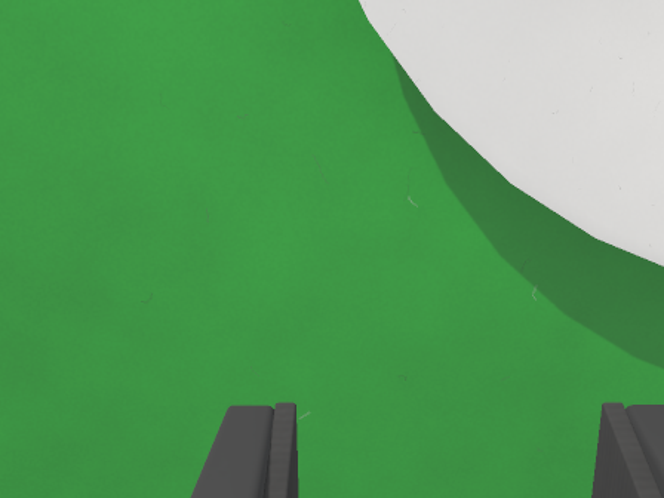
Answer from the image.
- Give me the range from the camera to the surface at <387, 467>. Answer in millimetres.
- Approximately 249 millimetres.
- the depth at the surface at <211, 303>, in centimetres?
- 23.0 centimetres.
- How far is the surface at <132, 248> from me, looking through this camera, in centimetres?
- About 22.4 centimetres from the camera.
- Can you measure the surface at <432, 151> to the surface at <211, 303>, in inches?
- The distance is about 2.3 inches.
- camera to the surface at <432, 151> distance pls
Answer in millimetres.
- Approximately 214 millimetres.
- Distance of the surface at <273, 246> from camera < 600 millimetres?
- yes
